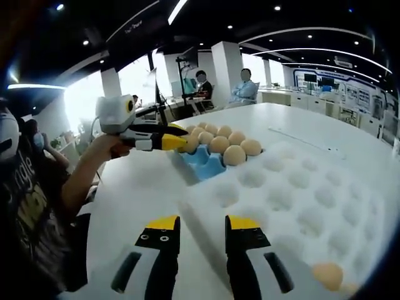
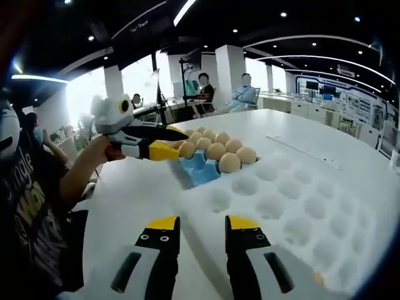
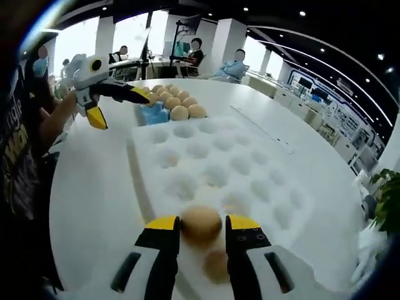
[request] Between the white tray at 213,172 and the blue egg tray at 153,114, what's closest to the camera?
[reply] The white tray.
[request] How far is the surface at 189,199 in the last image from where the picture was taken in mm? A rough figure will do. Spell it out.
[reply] One hundred forty-eight millimetres.
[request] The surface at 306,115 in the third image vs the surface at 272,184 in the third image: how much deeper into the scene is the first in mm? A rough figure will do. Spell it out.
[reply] One thousand six hundred thirty millimetres.
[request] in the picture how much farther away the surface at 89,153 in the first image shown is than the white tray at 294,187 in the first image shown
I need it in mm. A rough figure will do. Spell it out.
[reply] Fifty-eight millimetres.
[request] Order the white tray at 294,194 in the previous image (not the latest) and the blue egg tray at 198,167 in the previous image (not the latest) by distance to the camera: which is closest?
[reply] The white tray.
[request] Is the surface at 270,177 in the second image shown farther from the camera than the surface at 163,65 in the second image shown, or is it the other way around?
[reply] The surface at 163,65 in the second image shown.
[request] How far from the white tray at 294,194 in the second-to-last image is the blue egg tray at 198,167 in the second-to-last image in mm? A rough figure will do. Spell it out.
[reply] One hundred eighty-one millimetres.
